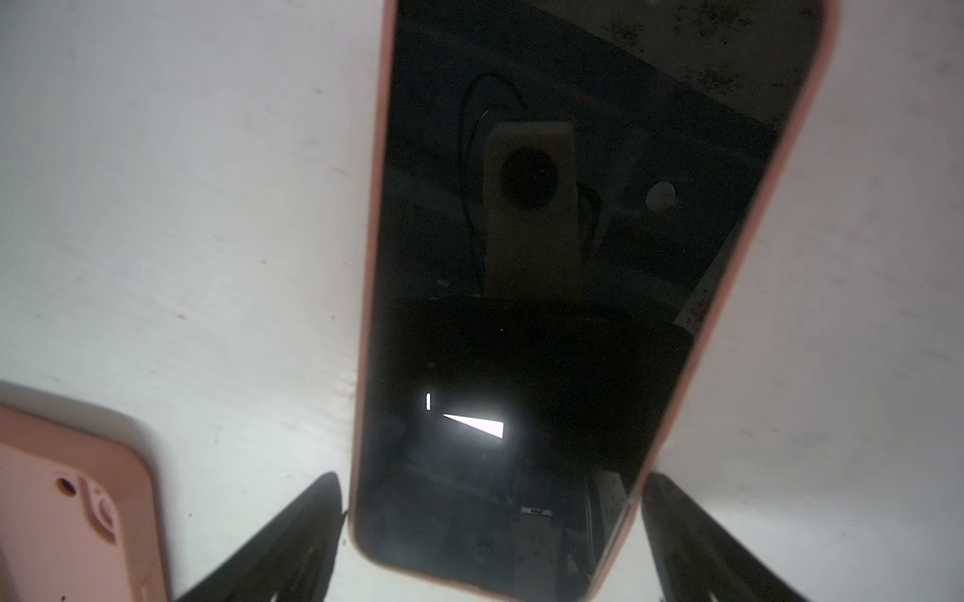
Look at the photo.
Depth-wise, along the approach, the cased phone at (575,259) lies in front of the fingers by 12 millimeters.
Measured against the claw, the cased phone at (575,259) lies right.
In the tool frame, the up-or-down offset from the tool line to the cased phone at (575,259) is 60 millimeters up.
